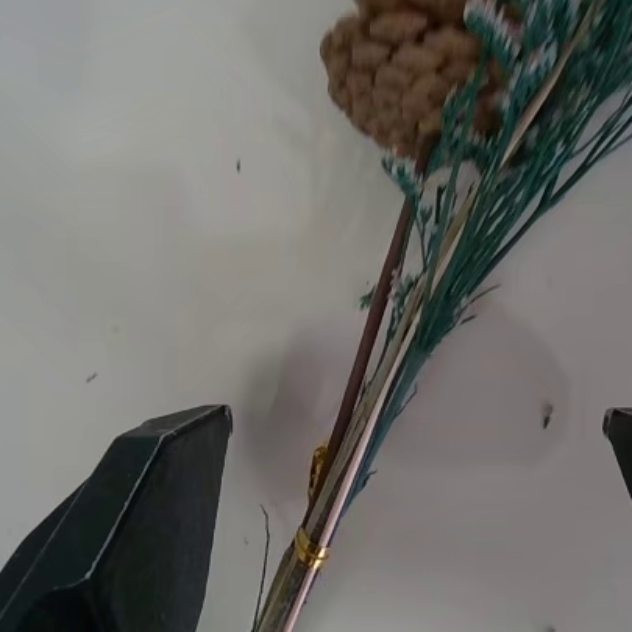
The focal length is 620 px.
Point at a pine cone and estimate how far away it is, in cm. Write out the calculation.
Location: (397, 55)
Edge pixels: (328, 74), (472, 74)
Size in the image = 472 - 328 = 144 px
True size ≈ 2.6 cm
Distance from the camera = focal length × true size / size in the image = 620 × 2.6 / 144 = 11.2 cm
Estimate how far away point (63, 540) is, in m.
0.063
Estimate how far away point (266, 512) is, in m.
0.123
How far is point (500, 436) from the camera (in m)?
0.126
